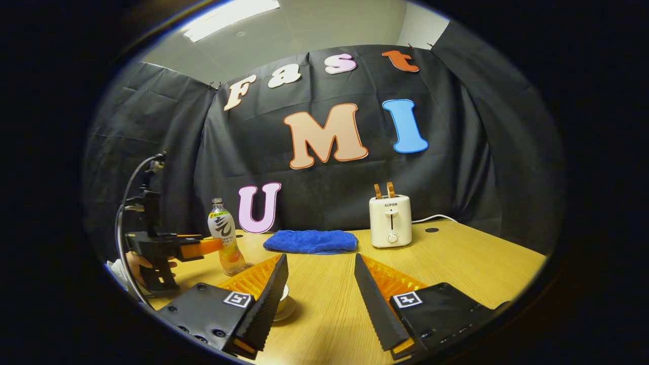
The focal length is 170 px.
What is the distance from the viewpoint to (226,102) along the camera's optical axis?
102.7cm

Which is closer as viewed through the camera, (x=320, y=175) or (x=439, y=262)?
(x=439, y=262)

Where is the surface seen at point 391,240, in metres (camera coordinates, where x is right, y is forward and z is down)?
(0.185, 0.414, 0.173)

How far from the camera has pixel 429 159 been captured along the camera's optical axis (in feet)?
2.028

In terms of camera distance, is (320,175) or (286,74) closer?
(320,175)

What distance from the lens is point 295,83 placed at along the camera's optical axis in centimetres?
87.3

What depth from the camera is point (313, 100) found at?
816mm

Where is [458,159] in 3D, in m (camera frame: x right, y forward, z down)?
(0.616, 0.567, -0.140)

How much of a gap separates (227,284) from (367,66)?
1241mm

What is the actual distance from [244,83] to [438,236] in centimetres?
175.3

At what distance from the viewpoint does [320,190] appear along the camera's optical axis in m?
0.773

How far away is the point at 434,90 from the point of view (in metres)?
0.610

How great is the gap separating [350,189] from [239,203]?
2.074ft

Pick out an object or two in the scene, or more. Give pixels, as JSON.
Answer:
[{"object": "teacup", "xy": [285, 293]}]

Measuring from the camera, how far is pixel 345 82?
0.783 m

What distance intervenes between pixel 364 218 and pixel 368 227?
54 millimetres

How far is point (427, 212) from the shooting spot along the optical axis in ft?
2.065
